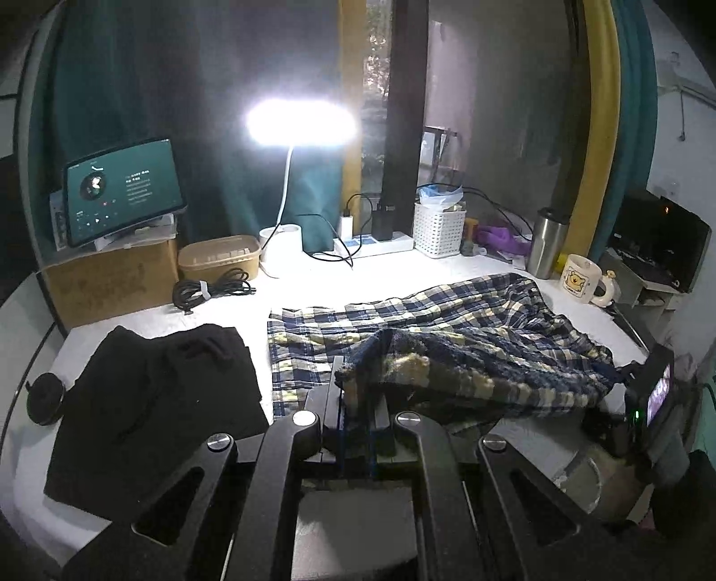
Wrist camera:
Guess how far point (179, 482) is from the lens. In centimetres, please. 4.9
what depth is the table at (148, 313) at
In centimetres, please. 37.3
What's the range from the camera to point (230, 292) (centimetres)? 44.8
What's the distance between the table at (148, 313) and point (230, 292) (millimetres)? 157
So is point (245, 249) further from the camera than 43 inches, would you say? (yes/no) No.
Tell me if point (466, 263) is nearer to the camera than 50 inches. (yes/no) Yes.
